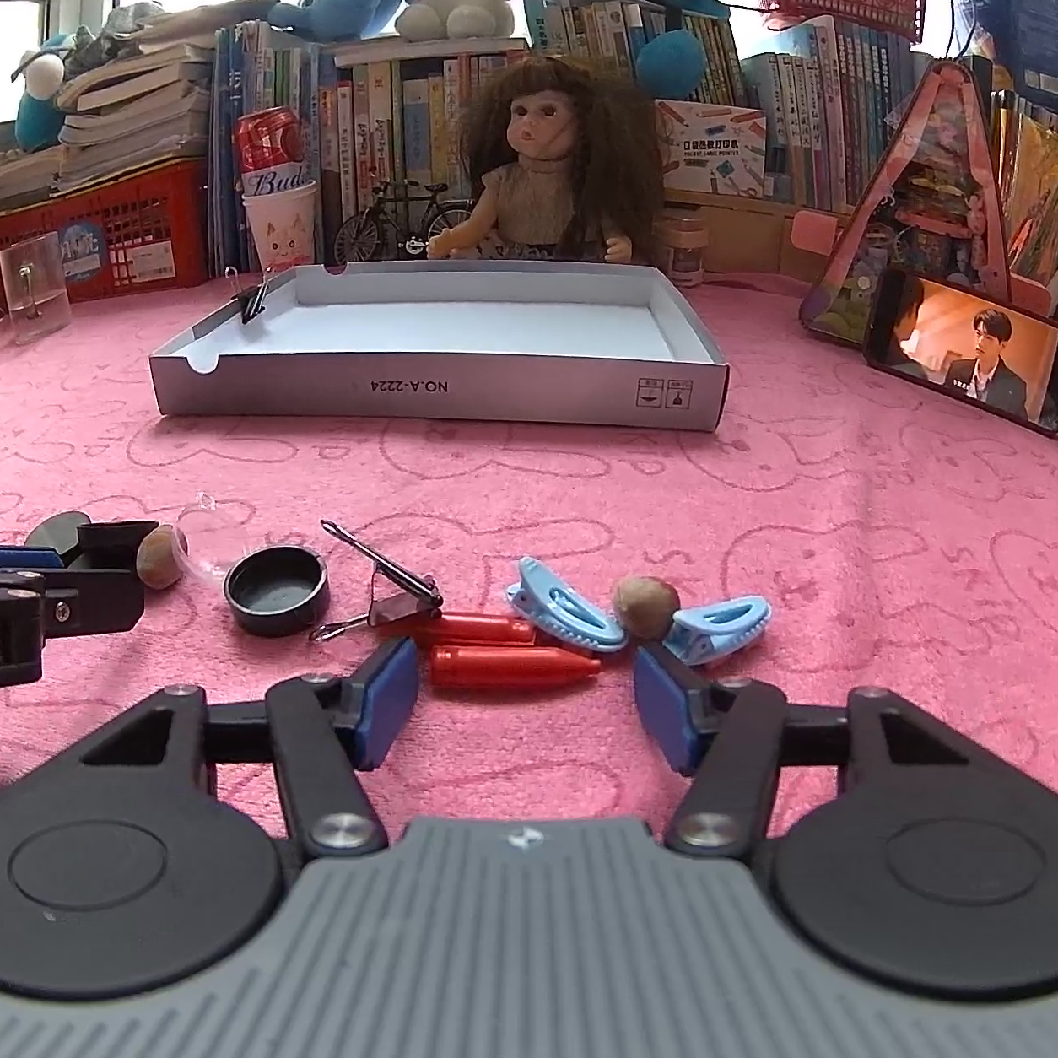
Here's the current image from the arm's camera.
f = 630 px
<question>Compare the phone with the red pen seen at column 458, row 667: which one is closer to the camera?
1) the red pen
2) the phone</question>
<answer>1) the red pen</answer>
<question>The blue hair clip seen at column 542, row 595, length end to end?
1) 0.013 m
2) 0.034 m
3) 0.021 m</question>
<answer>2) 0.034 m</answer>
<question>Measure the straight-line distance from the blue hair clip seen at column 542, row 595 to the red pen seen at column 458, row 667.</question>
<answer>0.033 m</answer>
